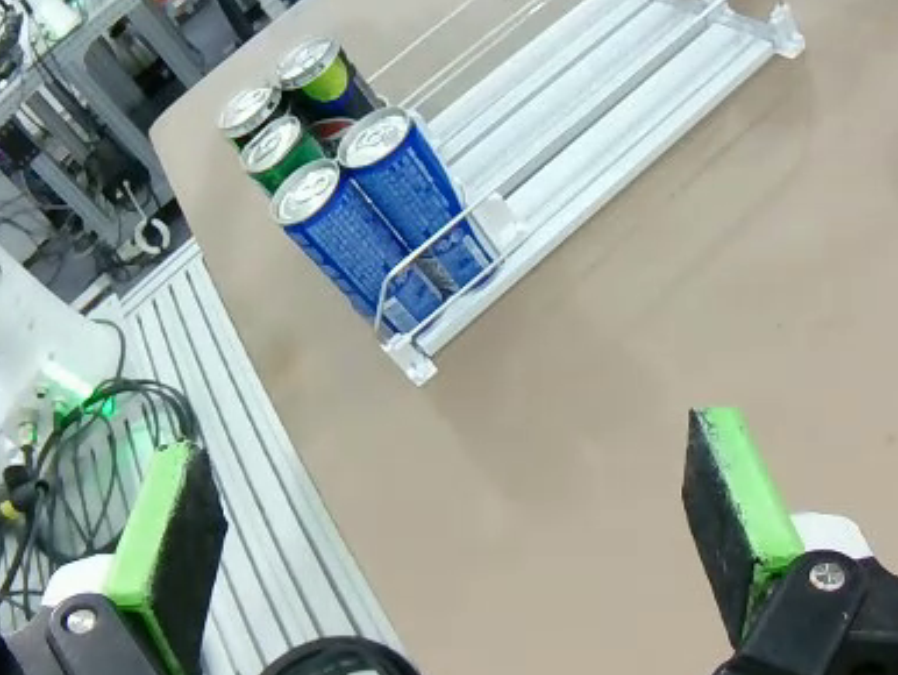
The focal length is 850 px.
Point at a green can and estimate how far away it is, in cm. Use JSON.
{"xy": [284, 145], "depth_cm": 55.5}
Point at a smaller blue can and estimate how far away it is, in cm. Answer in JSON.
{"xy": [319, 208], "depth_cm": 49.1}
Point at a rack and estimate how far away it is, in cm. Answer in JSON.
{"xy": [547, 103], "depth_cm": 68.6}
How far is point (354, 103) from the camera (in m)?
0.636
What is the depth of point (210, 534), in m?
0.130
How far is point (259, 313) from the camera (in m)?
0.689
